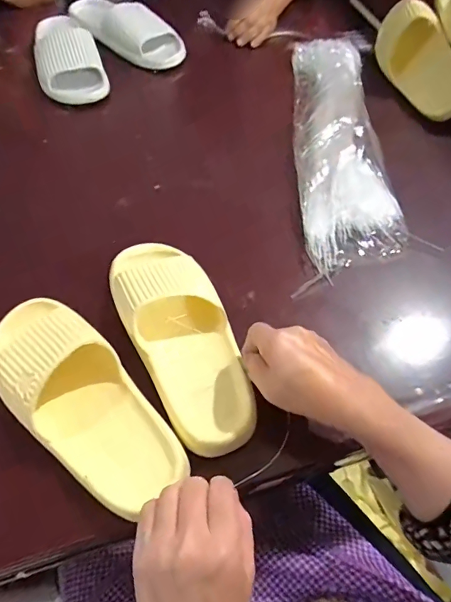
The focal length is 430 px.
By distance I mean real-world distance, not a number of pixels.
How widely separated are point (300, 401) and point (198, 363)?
4.70 inches

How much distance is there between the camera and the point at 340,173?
586mm

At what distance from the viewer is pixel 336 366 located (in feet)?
1.205

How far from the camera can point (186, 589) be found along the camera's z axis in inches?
10.29

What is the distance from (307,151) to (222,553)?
53.3cm

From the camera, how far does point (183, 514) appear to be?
287 mm

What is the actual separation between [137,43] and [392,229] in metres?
0.551

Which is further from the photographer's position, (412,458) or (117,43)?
(117,43)

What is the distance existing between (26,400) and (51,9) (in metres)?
0.940

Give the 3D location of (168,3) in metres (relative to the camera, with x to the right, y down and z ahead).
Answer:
(-0.143, -0.739, 1.064)

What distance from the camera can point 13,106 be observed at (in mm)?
759

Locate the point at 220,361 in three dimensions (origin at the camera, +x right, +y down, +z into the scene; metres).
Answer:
(-0.005, 0.062, 0.436)

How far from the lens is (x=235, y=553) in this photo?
0.272m

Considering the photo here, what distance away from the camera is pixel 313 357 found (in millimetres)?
363

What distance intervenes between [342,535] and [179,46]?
0.842 m

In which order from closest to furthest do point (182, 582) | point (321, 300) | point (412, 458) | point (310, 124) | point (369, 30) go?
point (182, 582) < point (412, 458) < point (321, 300) < point (310, 124) < point (369, 30)

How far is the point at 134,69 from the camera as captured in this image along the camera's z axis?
29.81 inches

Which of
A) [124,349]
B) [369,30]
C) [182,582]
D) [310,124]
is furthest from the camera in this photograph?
[369,30]

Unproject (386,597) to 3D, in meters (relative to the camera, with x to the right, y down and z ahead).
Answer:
(0.173, 0.318, 0.460)

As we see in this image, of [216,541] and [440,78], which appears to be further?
[440,78]

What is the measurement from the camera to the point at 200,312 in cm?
44.3

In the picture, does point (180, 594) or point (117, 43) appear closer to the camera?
point (180, 594)

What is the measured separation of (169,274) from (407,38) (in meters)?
0.587
